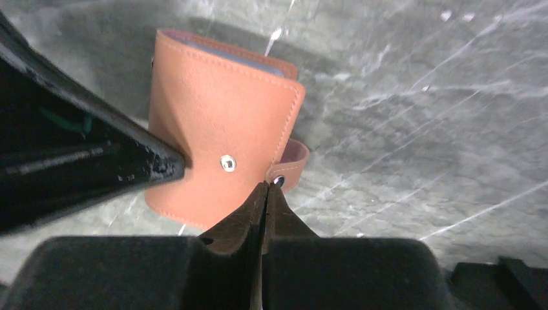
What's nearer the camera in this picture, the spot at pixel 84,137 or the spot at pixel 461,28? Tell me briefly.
Going with the spot at pixel 84,137.
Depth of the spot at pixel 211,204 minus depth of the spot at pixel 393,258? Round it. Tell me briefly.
Roughly 5 inches.
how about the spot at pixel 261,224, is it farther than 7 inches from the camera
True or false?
False
